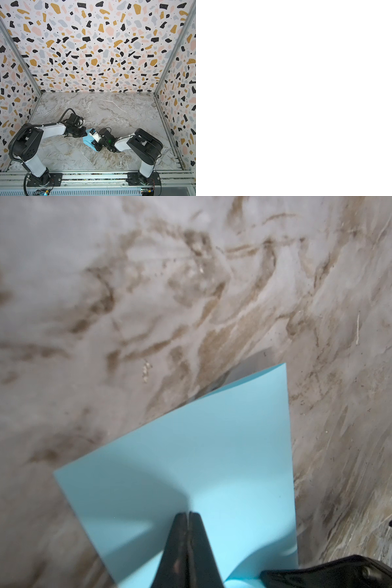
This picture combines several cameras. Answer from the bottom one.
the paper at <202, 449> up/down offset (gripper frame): Up: 2.8 cm.
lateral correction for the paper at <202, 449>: Right: 0.7 cm.
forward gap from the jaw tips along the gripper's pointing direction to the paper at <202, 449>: 1.5 cm.
